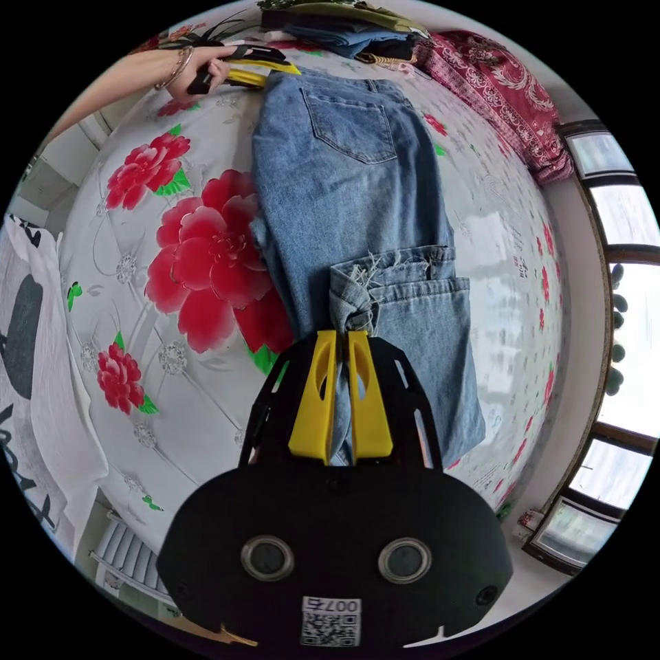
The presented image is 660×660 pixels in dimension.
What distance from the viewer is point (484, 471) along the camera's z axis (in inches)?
14.83

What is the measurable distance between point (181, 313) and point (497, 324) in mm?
493

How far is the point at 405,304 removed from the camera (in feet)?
0.64

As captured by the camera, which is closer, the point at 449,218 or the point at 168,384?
the point at 168,384

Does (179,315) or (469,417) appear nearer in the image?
(179,315)

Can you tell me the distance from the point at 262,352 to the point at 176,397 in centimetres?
10.3

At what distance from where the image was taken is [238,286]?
163 millimetres

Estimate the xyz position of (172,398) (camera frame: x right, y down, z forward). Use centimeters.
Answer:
(-16.0, 6.0, 14.9)

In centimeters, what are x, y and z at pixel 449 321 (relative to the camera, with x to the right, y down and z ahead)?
(14.6, -2.1, 21.5)

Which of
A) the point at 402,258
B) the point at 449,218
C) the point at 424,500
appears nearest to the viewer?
the point at 424,500

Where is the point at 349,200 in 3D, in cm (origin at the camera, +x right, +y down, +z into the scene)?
(1.7, -13.8, 16.6)

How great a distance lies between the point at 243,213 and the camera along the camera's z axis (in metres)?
0.16

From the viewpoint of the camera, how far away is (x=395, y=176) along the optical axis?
182 millimetres

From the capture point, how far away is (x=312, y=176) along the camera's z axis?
0.14m

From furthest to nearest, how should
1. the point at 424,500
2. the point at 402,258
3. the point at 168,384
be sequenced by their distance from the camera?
1. the point at 402,258
2. the point at 168,384
3. the point at 424,500

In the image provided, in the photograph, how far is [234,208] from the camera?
6.00 inches

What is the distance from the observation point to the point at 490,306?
28.7 cm

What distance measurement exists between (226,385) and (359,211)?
0.710ft

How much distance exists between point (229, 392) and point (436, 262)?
0.880ft

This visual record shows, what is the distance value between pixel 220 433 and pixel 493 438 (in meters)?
0.59

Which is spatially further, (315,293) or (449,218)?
(449,218)

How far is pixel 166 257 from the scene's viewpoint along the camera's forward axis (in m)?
0.14

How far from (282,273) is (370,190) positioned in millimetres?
137
